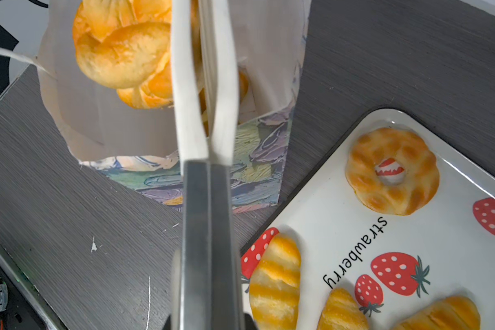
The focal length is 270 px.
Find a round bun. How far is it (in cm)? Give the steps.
Position in the image: (396, 148)
Opposite edges: (386, 213), (400, 129)
Apparent size = √((400 − 386)² + (213 − 129)²) = 85 px
Actual size ≈ 10.3 cm
Depth = focal length × actual size / apparent size = 270 × 10.3 / 85 = 32.7 cm
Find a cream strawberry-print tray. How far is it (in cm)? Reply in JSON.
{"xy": [478, 244], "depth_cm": 32.7}
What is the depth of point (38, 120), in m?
0.477
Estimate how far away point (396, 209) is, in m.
0.331
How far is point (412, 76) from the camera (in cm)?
38.7
